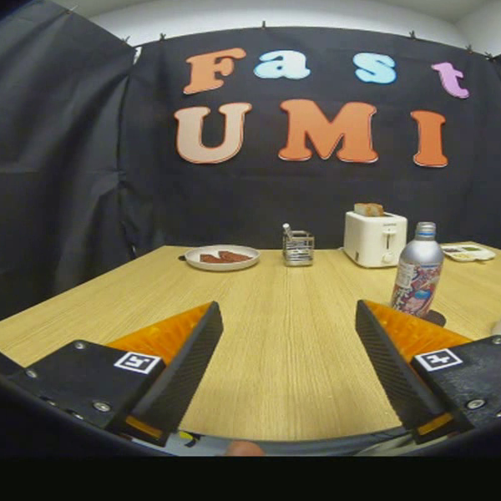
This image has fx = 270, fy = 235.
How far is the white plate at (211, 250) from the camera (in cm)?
73.0
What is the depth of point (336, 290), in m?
0.496
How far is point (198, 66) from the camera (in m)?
0.837
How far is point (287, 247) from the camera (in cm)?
65.3
